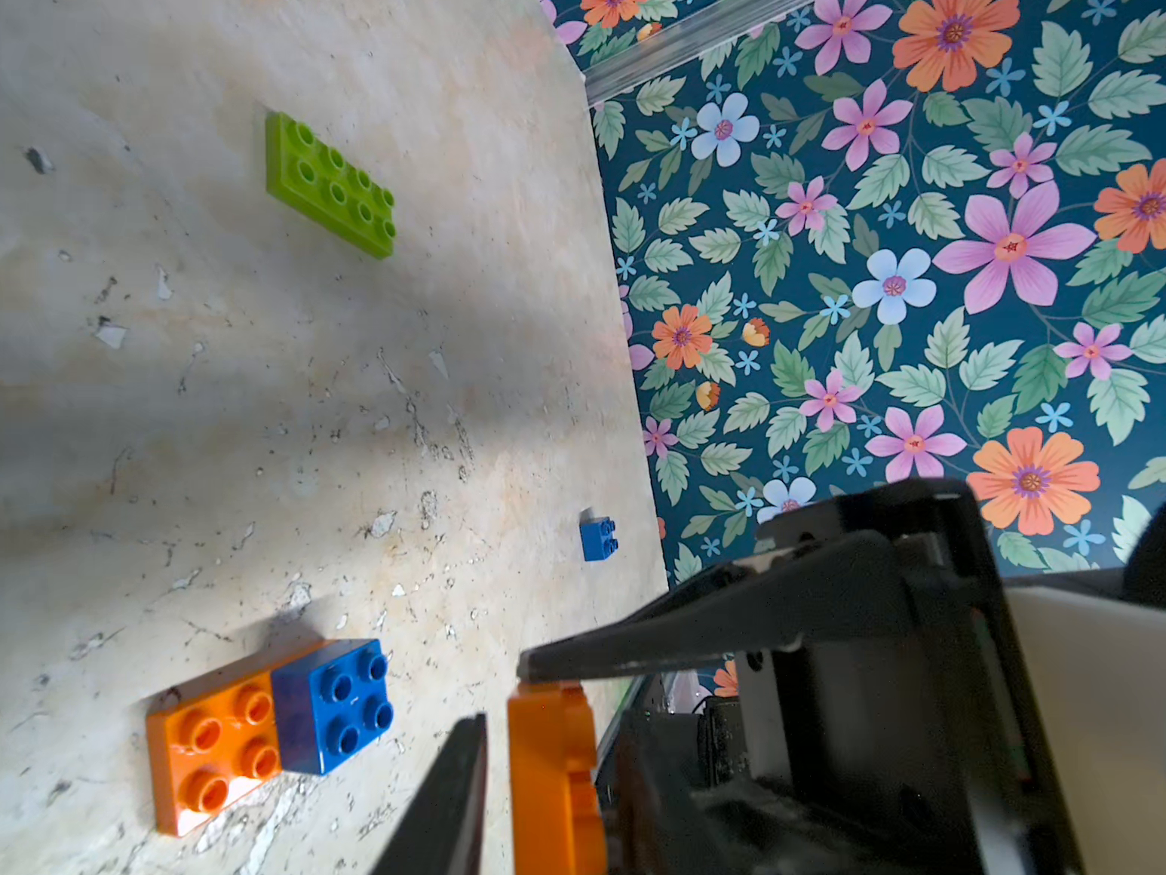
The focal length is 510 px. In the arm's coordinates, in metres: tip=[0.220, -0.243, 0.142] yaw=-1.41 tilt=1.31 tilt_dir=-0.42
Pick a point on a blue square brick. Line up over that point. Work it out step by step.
Blue square brick: at (329, 704)
Where the gripper would land: (171, 738)
Offset right in the image: about 0.035 m
Offset up in the image: about 0.009 m
Image right, in the arm's axes = (cos(yaw), sin(yaw)) = (cos(-1.41), sin(-1.41)) = (0.160, -0.987)
Image up, in the arm's axes = (-sin(yaw), cos(yaw)) = (0.987, 0.160)
Move = offset right * image right + offset up * image up = 0.035 * (0.160, -0.987) + 0.009 * (0.987, 0.160) = (0.014, -0.033) m
Goal = tip + move = (0.220, -0.243) + (0.014, -0.033) = (0.234, -0.276) m
Distance to move = sqrt(0.014^2 + (-0.033)^2) = 0.036 m
Lined up before moving (within 0.02 m)? 0.036 >= 0.02, so no
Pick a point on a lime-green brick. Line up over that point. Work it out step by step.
Lime-green brick: at (329, 181)
Where the gripper would land: (171, 738)
Offset right in the image: about -0.006 m (measured parallel to the ground, though from here the point appears right of the landing spot)
Offset up in the image: about 0.209 m
Image right, in the arm's axes = (cos(yaw), sin(yaw)) = (cos(-1.41), sin(-1.41)) = (0.160, -0.987)
Image up, in the arm's axes = (-sin(yaw), cos(yaw)) = (0.987, 0.160)
Move = offset right * image right + offset up * image up = -0.006 * (0.160, -0.987) + 0.209 * (0.987, 0.160) = (0.205, 0.039) m
Goal = tip + move = (0.220, -0.243) + (0.205, 0.039) = (0.425, -0.204) m
Distance to move = sqrt(0.205^2 + 0.039^2) = 0.209 m
Lined up before moving (within 0.02 m)? 0.209 >= 0.02, so no
